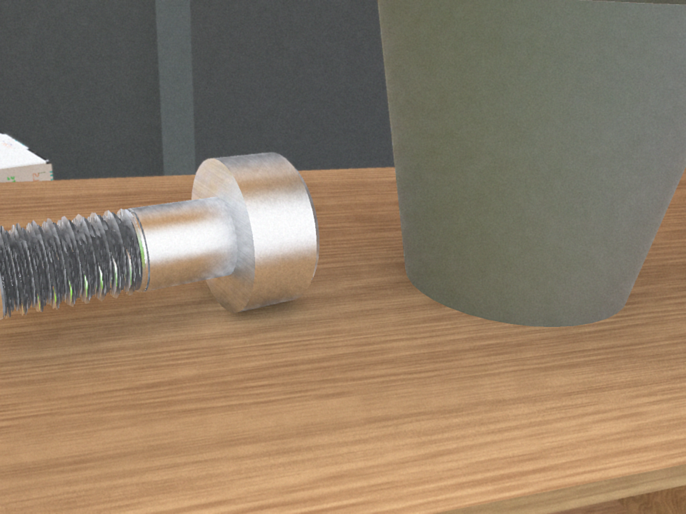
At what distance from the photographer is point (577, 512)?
41.7cm

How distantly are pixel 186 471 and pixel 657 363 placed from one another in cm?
10.8

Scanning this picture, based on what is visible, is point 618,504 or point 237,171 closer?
point 237,171

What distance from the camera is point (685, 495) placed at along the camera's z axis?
0.374 metres

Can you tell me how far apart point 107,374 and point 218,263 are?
0.035 m

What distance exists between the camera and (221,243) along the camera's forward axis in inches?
6.43

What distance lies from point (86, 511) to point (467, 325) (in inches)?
3.91

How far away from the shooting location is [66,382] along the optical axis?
145 mm

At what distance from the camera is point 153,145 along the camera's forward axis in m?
2.880

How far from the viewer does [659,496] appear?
39.3 centimetres

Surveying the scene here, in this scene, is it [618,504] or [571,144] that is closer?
[571,144]

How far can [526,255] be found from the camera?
16.8 centimetres

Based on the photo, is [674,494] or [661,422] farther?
[674,494]

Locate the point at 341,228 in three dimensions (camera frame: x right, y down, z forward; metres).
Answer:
(-0.001, -0.009, 0.238)

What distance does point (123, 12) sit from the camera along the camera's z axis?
8.940 ft

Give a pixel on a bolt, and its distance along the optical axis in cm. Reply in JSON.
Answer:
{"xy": [176, 243], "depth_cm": 15.8}

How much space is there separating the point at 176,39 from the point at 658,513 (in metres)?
0.999

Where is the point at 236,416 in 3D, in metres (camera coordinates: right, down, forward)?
(-0.020, 0.031, 0.137)
